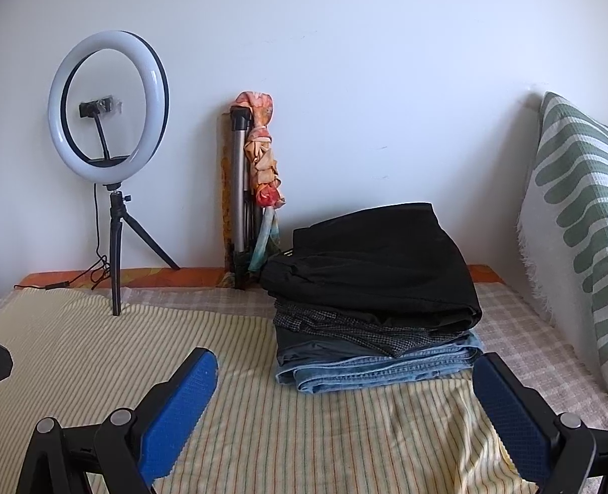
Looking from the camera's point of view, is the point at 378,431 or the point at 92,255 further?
the point at 92,255

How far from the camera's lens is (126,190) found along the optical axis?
52.7cm

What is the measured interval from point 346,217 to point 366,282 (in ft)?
0.551

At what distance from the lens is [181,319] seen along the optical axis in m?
0.446

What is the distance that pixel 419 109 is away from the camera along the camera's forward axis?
479 mm

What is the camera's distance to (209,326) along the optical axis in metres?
0.434

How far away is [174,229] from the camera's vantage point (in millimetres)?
568

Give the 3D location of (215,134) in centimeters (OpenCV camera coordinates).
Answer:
(-15.5, -19.3, 49.7)

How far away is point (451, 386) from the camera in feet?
1.035

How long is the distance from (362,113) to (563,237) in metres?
0.418

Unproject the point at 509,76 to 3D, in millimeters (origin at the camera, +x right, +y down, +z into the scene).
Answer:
(380, -343, 435)

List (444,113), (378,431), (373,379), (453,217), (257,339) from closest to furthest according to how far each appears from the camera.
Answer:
(378,431) < (373,379) < (257,339) < (444,113) < (453,217)

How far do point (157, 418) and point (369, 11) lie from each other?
1.881ft

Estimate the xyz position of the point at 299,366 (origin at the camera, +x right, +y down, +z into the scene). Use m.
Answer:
(-0.007, 0.131, 0.324)

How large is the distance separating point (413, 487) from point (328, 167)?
0.483m

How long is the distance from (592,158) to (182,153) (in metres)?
0.732

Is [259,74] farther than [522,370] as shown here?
Yes

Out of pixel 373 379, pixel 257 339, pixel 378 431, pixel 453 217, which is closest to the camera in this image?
pixel 378 431

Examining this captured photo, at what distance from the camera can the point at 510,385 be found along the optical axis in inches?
2.68

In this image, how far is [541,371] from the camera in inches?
12.53

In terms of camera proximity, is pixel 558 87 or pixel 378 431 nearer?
pixel 378 431

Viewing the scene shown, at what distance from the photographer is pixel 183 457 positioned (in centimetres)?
24.2

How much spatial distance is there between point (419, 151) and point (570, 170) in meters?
0.290
